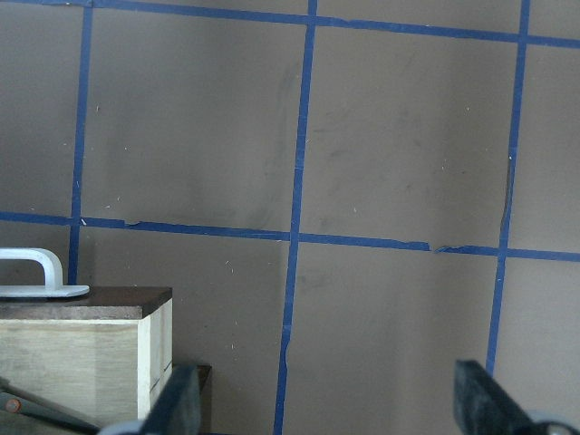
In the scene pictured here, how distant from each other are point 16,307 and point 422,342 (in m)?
0.40

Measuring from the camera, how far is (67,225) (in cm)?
46.6

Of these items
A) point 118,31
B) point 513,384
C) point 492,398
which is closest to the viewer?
point 492,398

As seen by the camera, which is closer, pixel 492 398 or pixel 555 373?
pixel 492 398

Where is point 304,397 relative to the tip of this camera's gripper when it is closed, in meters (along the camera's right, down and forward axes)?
(0.004, 0.147, 0.322)

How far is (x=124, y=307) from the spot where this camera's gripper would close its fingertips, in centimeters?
22.6

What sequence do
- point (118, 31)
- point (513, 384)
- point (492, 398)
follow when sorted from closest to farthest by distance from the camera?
point (492, 398) → point (118, 31) → point (513, 384)

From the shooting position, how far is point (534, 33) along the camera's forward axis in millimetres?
462

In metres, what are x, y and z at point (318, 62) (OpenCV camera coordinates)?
(0.030, -0.171, 0.460)

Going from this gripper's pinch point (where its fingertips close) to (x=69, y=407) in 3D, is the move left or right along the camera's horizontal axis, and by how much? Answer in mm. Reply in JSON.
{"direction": "left", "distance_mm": 198}

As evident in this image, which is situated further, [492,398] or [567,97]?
[567,97]

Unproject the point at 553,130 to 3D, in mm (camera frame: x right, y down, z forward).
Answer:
(293, -100, 469)

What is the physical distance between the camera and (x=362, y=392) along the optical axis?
1.586ft

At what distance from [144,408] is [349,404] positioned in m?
0.24

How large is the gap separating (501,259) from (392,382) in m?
0.19

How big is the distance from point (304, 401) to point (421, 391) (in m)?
0.14

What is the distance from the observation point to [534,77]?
46.5 cm

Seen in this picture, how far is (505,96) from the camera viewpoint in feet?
1.53

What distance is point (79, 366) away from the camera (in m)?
0.35

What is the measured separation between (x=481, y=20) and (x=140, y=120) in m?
0.39

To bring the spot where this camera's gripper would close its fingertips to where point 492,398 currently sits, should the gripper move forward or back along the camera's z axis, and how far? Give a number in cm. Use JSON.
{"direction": "back", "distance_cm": 4.3}

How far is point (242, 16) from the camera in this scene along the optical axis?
1.495 feet

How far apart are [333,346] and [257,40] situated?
351mm

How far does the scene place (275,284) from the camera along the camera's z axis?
0.47 meters

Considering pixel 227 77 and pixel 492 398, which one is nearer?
pixel 492 398

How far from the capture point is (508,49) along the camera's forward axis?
1.517ft

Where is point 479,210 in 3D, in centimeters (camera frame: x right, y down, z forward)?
(21.2, -0.9, 47.3)
